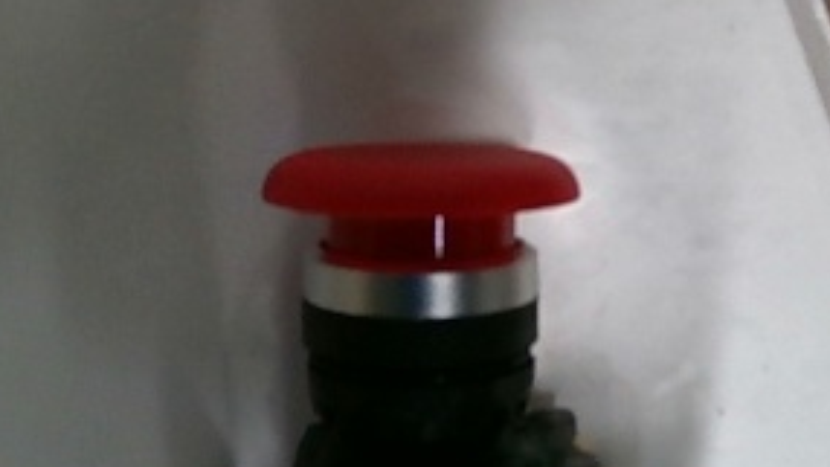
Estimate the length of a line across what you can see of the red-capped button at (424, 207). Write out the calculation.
Real size: about 3.2 cm
Endpoints: (285, 207), (544, 207)
Apparent size = 544 - 285 = 259 px
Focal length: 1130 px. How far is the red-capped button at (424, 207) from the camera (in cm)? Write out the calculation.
Depth = focal length * real size / apparent size = 1130 * 3.2 / 259 = 14.0 cm
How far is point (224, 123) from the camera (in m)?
0.161
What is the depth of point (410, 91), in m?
0.163
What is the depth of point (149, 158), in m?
0.160
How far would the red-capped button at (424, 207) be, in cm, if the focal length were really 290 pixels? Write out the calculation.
Depth = focal length * real size / apparent size = 290 * 3.2 / 259 = 3.6 cm
